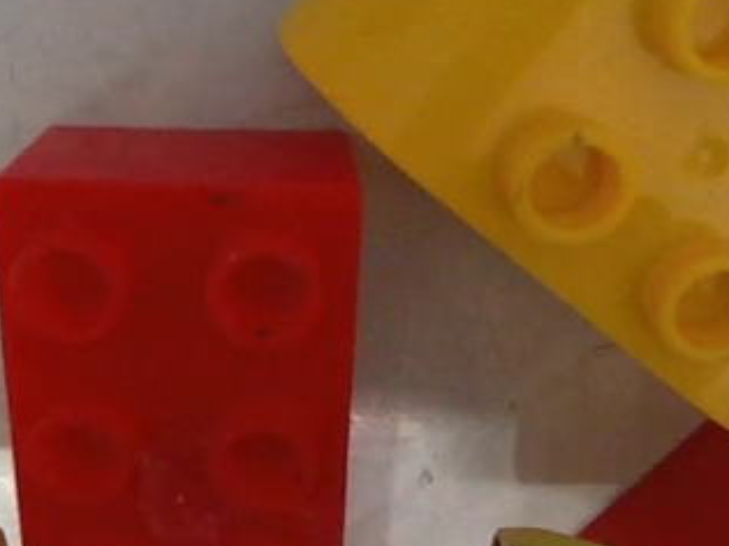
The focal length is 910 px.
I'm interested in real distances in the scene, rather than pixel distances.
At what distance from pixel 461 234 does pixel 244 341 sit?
0.096ft

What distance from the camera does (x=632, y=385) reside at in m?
0.105

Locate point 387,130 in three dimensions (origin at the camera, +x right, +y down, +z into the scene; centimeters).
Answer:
(0.2, -1.2, 7.5)

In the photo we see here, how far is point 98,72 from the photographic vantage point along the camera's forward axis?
0.088 m

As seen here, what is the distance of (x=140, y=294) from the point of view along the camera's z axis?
7.7 centimetres

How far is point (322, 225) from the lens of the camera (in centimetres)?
7.7

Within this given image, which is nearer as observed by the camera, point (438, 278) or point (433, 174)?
point (433, 174)

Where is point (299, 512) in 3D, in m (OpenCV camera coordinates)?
(-0.006, 0.023, 0.087)

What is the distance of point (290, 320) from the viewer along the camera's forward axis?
0.259 ft

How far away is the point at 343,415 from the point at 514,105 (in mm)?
31

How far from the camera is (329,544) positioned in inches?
3.52

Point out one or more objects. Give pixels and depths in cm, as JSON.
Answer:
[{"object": "red lego", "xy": [179, 415], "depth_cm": 8.1}, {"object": "yellow lego", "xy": [651, 207], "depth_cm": 7.9}]

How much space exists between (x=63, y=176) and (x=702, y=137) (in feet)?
0.170

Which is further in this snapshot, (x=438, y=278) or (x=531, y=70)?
(x=438, y=278)

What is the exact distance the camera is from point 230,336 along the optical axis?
0.077 m

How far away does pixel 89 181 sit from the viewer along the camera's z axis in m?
0.073

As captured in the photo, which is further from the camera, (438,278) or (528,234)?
(438,278)
